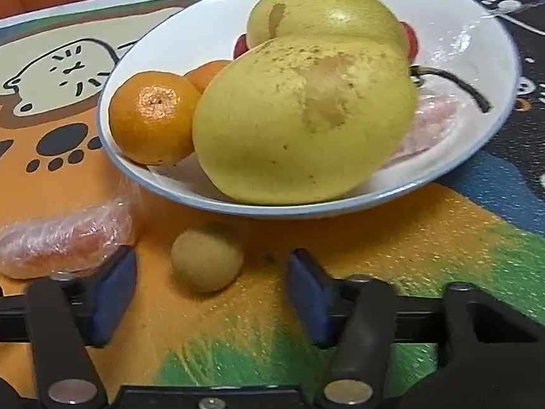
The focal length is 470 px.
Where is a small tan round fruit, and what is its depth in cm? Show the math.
Location: (205, 257)
Opposite edges: (171, 265), (245, 254)
Apparent size = √((245 - 171)² + (265 - 254)²) = 75 px
Real size ≈ 2.8 cm
Distance = focal length · real size / apparent size = 470 · 2.8 / 75 = 17.5 cm
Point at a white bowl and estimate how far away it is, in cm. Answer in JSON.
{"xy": [494, 87], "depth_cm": 16.9}
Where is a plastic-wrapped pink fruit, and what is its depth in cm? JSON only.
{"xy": [62, 241], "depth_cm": 18.7}
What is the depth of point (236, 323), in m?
0.163
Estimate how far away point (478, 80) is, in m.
0.186
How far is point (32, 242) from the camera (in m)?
0.190
